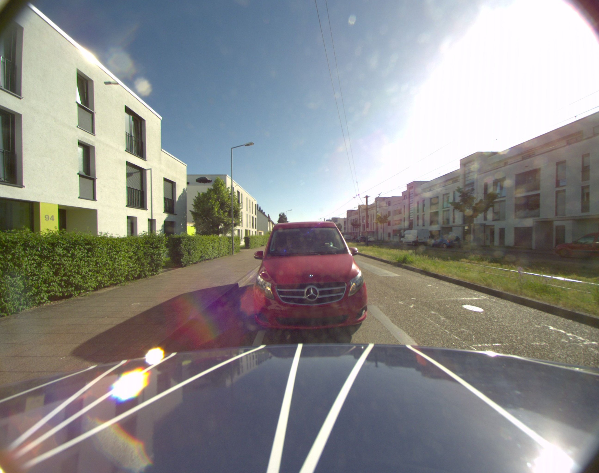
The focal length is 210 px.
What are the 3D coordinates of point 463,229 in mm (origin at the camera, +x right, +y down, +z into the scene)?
(24884, -1487, 32157)

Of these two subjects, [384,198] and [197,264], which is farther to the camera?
[384,198]

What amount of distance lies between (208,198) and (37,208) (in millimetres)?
10045

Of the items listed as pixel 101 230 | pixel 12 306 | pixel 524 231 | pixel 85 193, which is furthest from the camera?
pixel 524 231

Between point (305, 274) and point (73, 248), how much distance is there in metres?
5.46

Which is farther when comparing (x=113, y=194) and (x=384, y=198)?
(x=384, y=198)

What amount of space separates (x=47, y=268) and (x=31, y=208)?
16.4ft

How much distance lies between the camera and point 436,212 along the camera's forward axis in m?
39.9

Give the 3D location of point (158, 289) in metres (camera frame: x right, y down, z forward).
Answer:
(-4.22, 1.52, 6.24)

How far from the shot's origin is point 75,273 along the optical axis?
16.1 ft

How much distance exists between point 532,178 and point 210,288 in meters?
35.0

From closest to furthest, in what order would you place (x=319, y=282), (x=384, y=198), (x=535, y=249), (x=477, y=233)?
(x=319, y=282), (x=535, y=249), (x=477, y=233), (x=384, y=198)

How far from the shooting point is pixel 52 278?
4.47 m

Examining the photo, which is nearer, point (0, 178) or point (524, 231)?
point (0, 178)

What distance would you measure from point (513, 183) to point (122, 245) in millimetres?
36087

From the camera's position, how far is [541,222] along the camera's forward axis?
774 inches

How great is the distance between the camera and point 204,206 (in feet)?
52.7

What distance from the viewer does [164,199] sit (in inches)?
560

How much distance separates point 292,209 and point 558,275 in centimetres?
5216

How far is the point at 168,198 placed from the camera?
1470 centimetres

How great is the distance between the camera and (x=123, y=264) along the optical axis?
6.32 m

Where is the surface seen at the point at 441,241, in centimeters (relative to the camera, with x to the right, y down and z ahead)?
(1734, 32, 2590)

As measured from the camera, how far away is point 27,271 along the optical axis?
403cm
